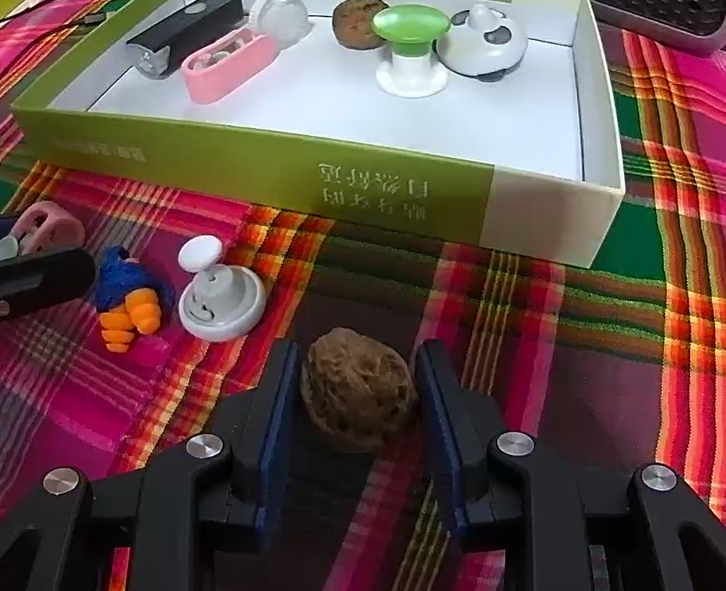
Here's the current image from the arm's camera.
| direct distance the brown walnut at pixel [357, 397]–the spot at [132, 61] | 220 millimetres |
| Euclidean the spot at [364, 556]–the spot at [127, 491] | 60 millimetres |
| est. distance the spot at [567, 5] to the spot at [36, 448] | 289 millimetres |
| depth at the spot at [36, 448] | 121 millimetres |
| distance from the spot at [17, 222] to the spot at [390, 157] | 139 millimetres |
| measured depth of the brown walnut at pixel [357, 397] | 110 millimetres |
